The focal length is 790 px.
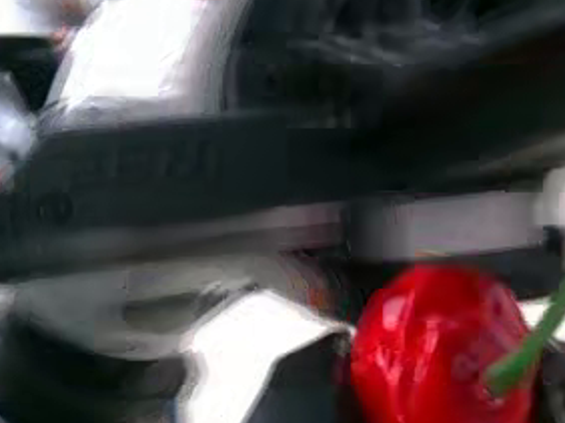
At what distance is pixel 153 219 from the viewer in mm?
91

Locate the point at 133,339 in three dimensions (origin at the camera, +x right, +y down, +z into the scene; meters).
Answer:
(-0.043, 0.037, 0.231)

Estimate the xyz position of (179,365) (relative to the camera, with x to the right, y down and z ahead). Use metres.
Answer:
(-0.033, 0.050, 0.253)

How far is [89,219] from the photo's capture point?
0.092 m

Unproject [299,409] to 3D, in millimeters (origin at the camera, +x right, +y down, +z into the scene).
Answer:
(1, 18, 69)

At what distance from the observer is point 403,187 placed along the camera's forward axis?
92mm

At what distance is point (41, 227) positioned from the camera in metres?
0.092

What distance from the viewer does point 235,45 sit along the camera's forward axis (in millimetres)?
107

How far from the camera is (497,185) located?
94 mm

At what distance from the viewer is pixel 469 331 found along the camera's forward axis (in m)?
0.072

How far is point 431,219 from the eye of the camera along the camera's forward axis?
0.094 m

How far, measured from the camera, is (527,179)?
0.093 m

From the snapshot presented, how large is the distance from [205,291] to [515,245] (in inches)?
4.94
